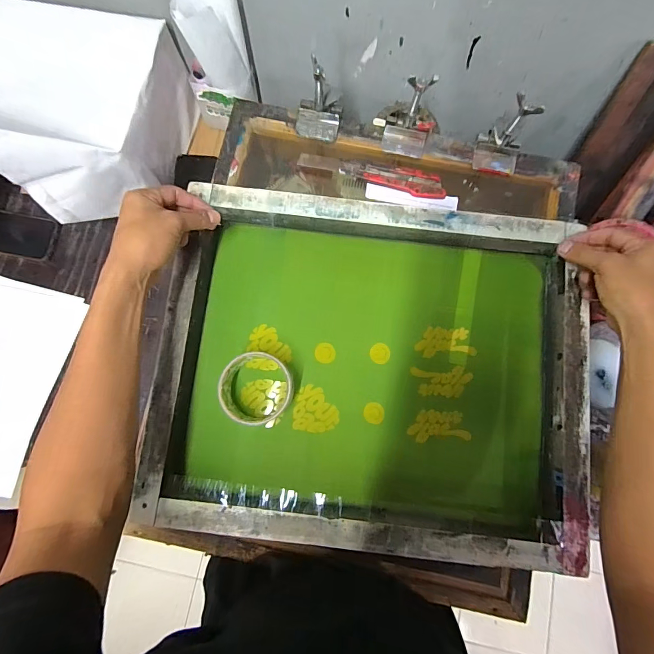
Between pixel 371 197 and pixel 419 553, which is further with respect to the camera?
pixel 371 197

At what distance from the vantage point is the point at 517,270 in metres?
0.492

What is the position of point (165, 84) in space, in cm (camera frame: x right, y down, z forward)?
(-25.8, -38.7, 58.7)

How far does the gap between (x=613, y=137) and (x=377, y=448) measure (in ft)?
1.774

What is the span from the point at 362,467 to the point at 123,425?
0.268 m

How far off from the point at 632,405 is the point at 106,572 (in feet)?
1.615

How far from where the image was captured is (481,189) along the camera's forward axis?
609mm

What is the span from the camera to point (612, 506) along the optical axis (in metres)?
0.333

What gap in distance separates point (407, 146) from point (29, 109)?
2.033ft

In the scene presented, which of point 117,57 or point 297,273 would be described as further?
point 117,57

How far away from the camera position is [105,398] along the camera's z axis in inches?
12.91

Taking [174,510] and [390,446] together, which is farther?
[390,446]

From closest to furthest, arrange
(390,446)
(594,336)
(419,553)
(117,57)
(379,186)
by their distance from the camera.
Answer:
(419,553) → (390,446) → (379,186) → (594,336) → (117,57)

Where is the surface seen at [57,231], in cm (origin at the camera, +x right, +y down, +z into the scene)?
(-48.8, -17.3, 66.3)

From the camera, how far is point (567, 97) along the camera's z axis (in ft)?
1.801

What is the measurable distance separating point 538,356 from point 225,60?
24.21 inches

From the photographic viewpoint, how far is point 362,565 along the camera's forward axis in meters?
0.433

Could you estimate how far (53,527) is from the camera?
0.280 m

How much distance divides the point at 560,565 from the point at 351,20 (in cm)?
72.7

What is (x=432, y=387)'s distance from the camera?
0.468 m

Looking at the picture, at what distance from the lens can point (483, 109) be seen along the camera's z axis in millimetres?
598

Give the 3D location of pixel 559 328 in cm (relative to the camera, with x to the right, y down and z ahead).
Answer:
(28.4, 0.2, 45.0)

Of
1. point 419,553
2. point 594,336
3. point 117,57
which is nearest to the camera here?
point 419,553
